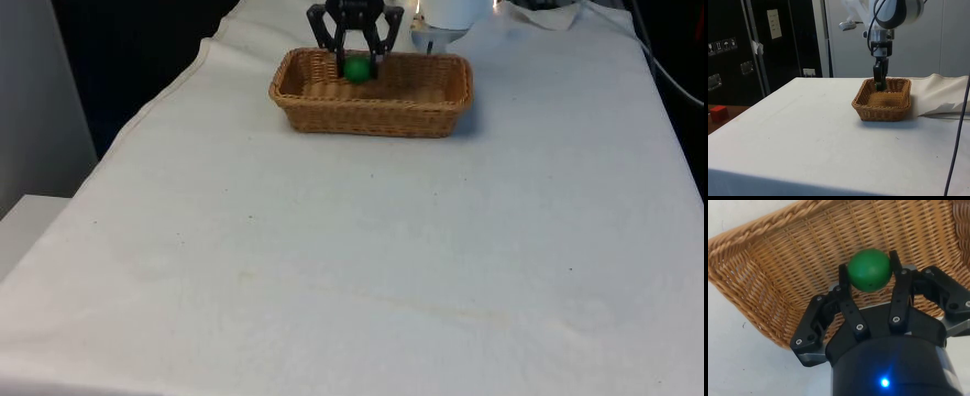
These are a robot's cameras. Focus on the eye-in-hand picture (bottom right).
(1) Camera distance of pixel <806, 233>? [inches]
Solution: Approx. 11.6 inches.
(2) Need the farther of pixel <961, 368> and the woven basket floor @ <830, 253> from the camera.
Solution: Pixel <961, 368>.
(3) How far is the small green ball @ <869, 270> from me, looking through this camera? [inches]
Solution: Approx. 8.2 inches.
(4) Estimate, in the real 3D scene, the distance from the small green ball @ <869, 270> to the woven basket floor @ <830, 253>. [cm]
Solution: Approx. 11.6 centimetres.
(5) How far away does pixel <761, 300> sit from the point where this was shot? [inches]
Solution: Approx. 12.9 inches.
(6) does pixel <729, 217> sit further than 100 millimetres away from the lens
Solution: Yes.
